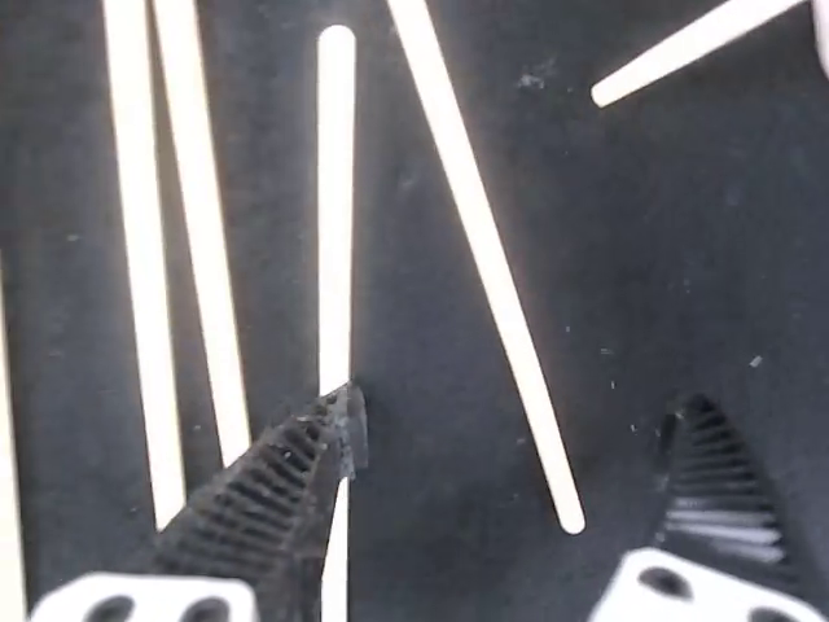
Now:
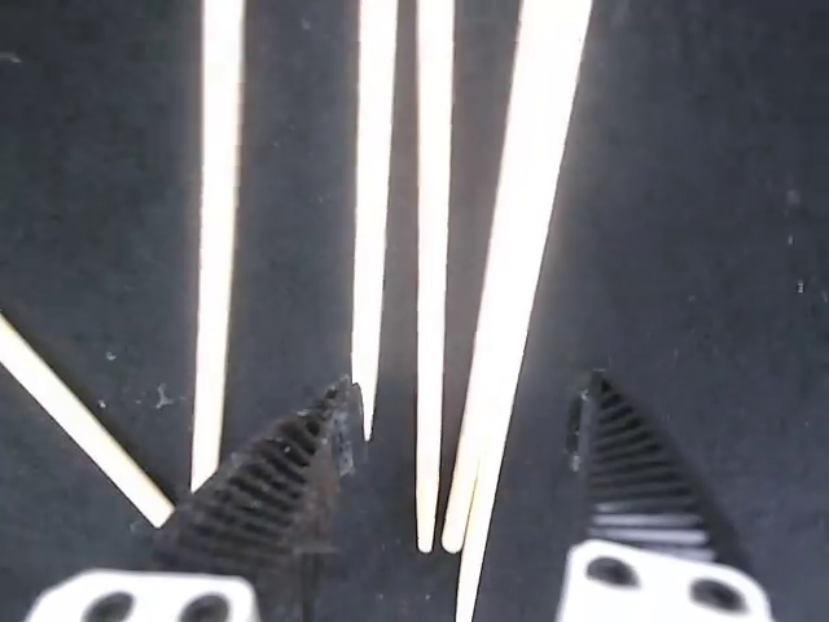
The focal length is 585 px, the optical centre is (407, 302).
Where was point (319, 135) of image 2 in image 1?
[92, 300]
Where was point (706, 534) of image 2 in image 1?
on the gripper
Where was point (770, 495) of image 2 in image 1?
hidden
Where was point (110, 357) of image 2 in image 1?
out of view
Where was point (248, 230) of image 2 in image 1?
[29, 398]
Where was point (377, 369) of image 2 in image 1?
hidden
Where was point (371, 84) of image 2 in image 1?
[140, 248]
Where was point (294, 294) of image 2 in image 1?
[92, 456]
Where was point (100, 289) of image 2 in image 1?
out of view
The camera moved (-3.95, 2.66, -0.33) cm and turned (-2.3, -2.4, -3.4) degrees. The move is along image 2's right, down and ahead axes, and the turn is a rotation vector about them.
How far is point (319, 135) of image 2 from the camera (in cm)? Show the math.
In image 1: (92, 300)
Lens distortion: small
Corrected for the turn = (92, 300) rotated by (2.3, 2.4, 3.4) degrees = (124, 259)
Parallax in x = 124 - 319 = -195 px
Pixels from centre = 124 - 407 = -283 px
Depth = (focal length × move right - pixels from centre × move ahead) / parallax = (585 × (-3.95) - (-283) × (-0.33)) / (-195) = (-2310.75 - 93.39) / (-195) = -2404.14 / (-195) = 12.3 cm
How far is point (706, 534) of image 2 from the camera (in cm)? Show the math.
In image 1: it moves with the camera, so can't triangulate
Depth by eye ≈ 8.2 cm
